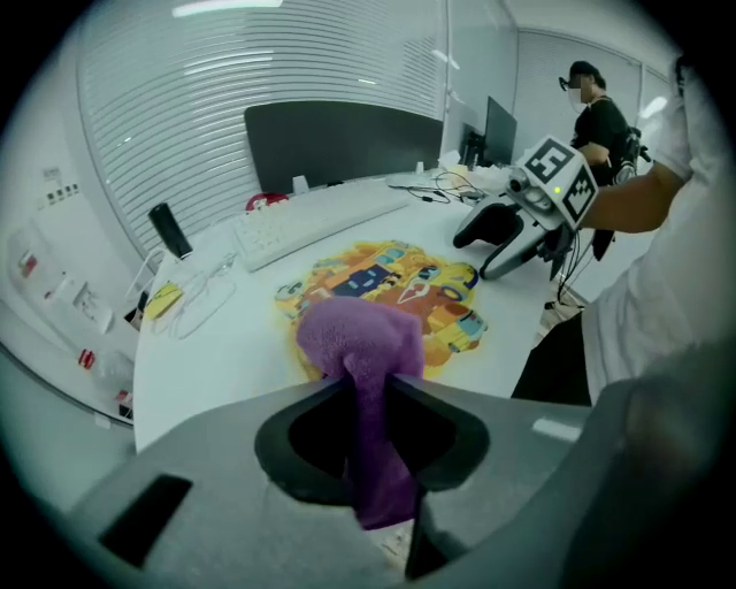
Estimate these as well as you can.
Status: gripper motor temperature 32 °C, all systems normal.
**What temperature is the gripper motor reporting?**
32 °C

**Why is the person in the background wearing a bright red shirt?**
The shirt is black, not red.

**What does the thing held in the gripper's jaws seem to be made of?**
Soft, fuzzy fabric

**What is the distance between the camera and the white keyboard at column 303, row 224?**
25.0 centimeters from the camera.

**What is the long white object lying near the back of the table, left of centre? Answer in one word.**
Keyboard

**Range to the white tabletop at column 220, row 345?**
It's about 14.4 centimeters away.

